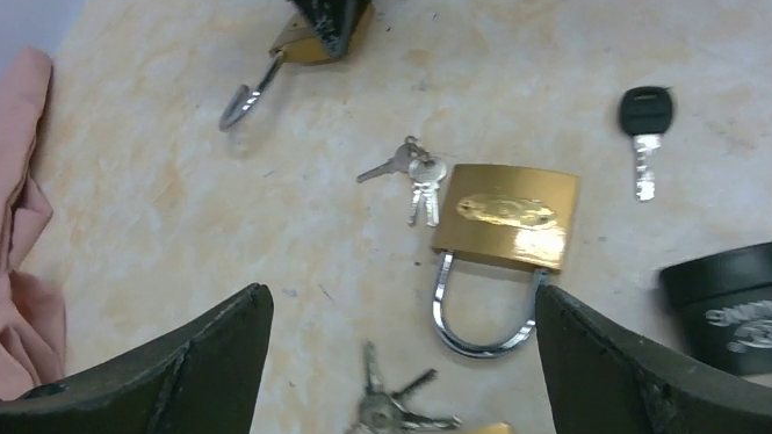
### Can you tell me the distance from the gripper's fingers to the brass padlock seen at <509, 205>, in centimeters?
11.7 cm, roughly.

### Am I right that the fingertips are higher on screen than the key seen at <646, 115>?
No.

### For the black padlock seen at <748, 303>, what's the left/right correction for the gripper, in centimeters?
Roughly 13.0 cm to the right for the black padlock seen at <748, 303>.

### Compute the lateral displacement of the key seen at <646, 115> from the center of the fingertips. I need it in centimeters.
It comes to 12.3 cm to the right.

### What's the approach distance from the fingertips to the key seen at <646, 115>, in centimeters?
Around 12.8 cm to go.

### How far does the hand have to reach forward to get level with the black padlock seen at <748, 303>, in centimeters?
Approx. 1.9 cm.

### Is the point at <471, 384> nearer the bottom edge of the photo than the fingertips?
Yes.

